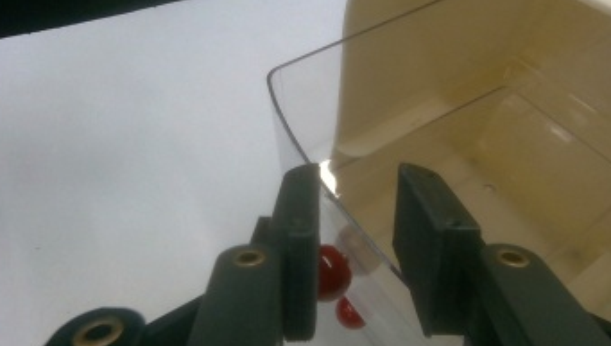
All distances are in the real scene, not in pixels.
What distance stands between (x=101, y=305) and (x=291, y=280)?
0.708 feet

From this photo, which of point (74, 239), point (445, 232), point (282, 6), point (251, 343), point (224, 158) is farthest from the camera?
point (282, 6)

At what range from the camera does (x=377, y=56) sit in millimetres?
158

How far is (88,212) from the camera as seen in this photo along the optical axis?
0.914ft

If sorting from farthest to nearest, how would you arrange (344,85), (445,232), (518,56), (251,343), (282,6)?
1. (282,6)
2. (518,56)
3. (344,85)
4. (445,232)
5. (251,343)

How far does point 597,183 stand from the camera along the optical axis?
0.24 metres

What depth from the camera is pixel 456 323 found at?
3.09 inches

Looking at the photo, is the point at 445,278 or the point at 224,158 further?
the point at 224,158

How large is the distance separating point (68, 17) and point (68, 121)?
246mm

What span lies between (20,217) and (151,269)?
0.10 m

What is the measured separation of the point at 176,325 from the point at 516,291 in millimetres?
55

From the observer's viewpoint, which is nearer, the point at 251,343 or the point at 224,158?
the point at 251,343

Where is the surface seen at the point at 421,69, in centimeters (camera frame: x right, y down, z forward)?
(5.6, -5.0, 18.3)

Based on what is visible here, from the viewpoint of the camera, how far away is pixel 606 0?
2.73 inches

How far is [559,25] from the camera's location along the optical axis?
21.5cm

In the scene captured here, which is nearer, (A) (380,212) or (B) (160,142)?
(A) (380,212)

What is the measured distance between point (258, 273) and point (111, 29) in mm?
428

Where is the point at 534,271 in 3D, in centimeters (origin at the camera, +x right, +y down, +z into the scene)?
(3.9, 1.7, 6.4)

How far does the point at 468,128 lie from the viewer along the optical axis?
26.8 cm

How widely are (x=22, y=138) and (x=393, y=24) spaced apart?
0.31 m

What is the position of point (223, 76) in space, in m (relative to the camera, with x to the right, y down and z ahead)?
(-0.078, -0.093, 0.375)

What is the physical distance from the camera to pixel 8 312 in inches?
9.27

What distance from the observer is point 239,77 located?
0.38m
